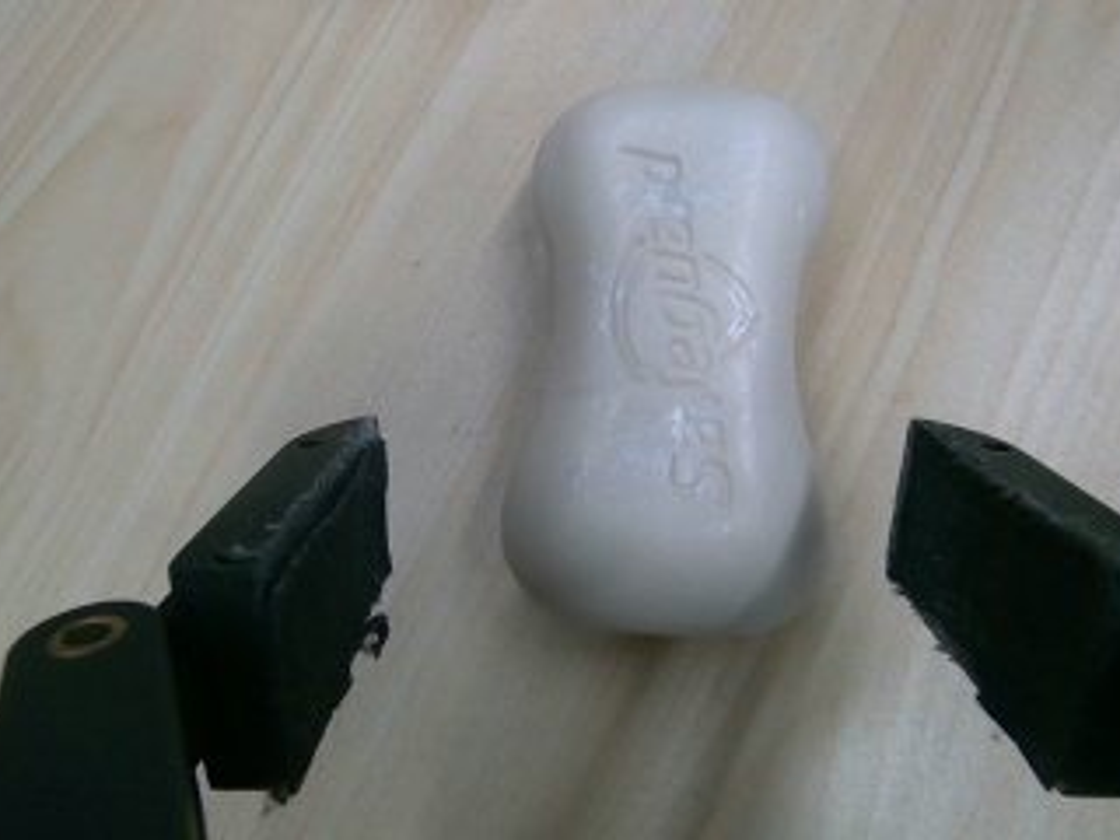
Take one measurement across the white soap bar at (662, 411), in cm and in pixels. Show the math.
Real size ≈ 8.8 cm
Edges: (656, 631), (673, 85)
Size in pixels = √((673 - 656)² + (631 - 85)²) = 546 px
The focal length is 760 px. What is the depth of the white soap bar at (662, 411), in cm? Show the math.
Distance from the camera = focal length × real size / size in pixels = 760 × 8.8 / 546 = 12.2 cm
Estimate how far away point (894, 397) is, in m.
0.140
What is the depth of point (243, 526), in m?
0.072
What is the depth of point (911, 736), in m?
0.129
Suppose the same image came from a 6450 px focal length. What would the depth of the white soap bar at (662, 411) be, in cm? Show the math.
Distance from the camera = focal length × real size / size in pixels = 6450 × 8.8 / 546 = 104.0 cm
